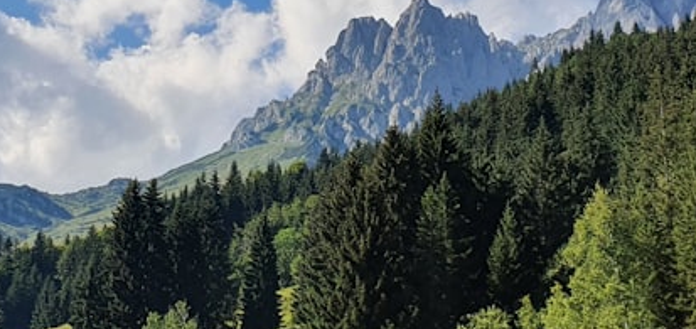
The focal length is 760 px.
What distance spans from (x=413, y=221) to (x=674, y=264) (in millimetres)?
18166

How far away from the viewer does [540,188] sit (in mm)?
78125

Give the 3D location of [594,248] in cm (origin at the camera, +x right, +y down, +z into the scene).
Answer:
(1076, 394, 3675)

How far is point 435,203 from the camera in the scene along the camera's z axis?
56.4 meters

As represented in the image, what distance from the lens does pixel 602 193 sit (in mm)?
46412

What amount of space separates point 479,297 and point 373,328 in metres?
13.2

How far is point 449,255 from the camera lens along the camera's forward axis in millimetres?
53879

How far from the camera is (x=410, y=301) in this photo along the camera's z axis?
45.3m

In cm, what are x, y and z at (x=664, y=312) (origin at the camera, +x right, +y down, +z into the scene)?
(1983, 976, 5281)

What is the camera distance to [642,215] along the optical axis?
52.6 m

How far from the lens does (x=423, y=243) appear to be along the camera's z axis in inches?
2075

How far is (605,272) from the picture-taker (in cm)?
3659

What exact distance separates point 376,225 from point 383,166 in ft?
52.5

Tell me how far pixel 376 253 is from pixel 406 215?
11.8 metres

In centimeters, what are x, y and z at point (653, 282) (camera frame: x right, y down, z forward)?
(1495, 612, 4141)

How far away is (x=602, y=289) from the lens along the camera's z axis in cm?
3596

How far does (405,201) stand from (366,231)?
13134 millimetres
